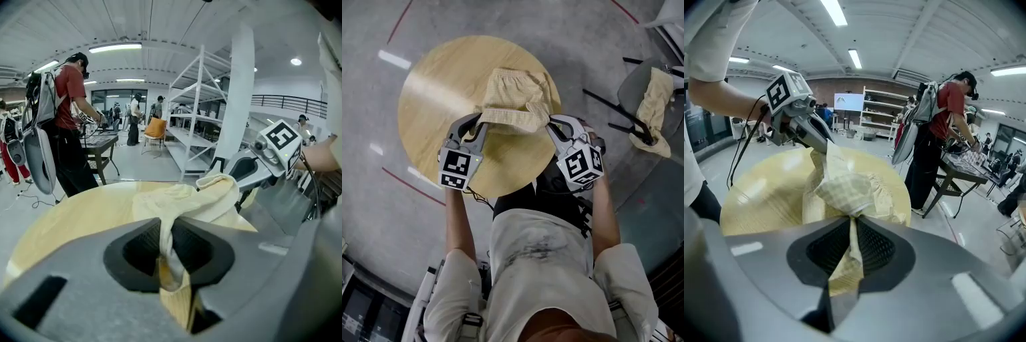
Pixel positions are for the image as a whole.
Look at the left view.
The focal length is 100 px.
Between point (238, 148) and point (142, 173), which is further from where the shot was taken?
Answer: point (142, 173)
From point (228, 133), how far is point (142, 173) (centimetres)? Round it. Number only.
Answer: 151
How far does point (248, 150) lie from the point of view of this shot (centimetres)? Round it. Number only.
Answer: 21
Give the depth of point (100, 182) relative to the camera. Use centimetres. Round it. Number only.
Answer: 132
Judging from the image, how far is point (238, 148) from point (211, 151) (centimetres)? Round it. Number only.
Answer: 94
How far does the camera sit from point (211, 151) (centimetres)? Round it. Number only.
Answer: 228
